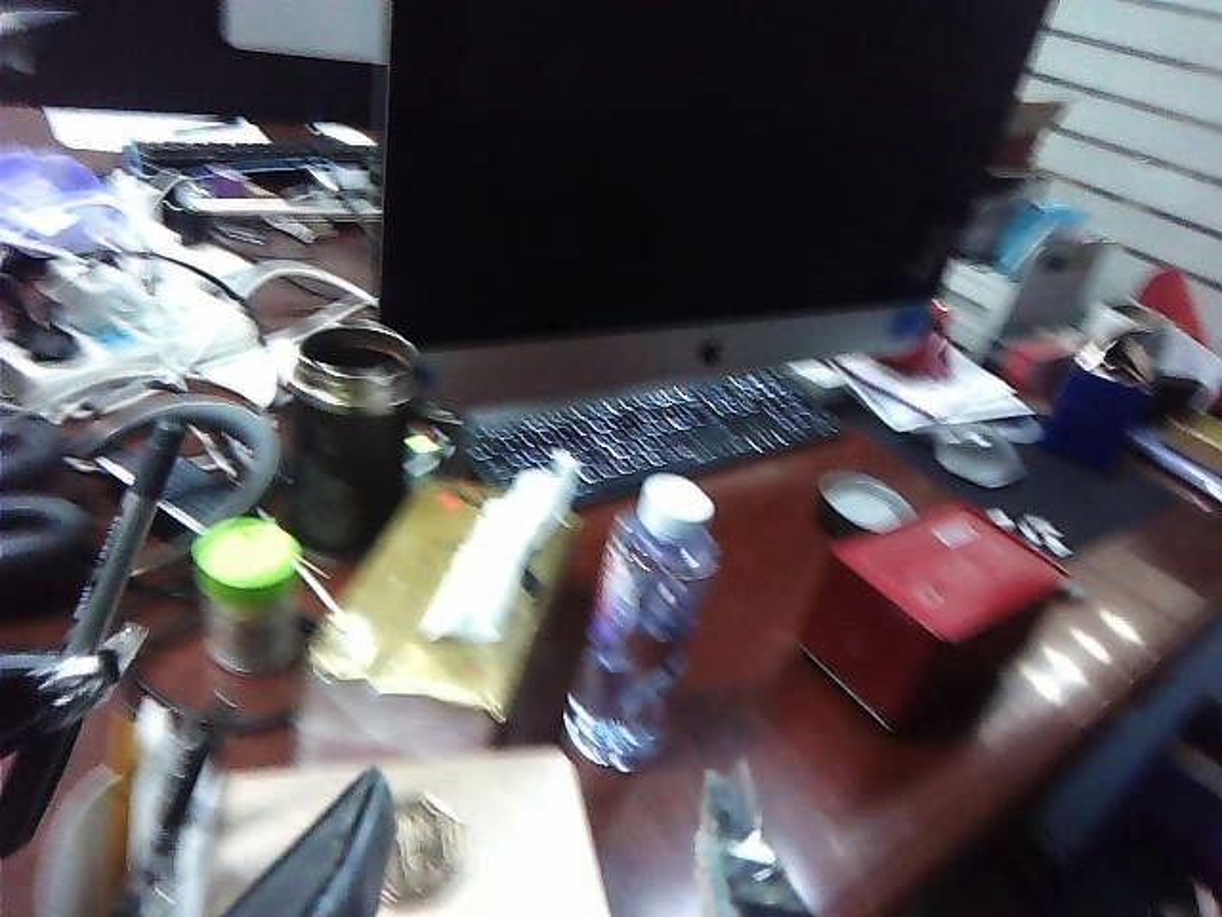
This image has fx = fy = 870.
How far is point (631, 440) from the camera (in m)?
0.819
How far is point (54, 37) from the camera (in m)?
0.862
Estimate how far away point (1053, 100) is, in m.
1.222
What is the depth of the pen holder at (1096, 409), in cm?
97.9
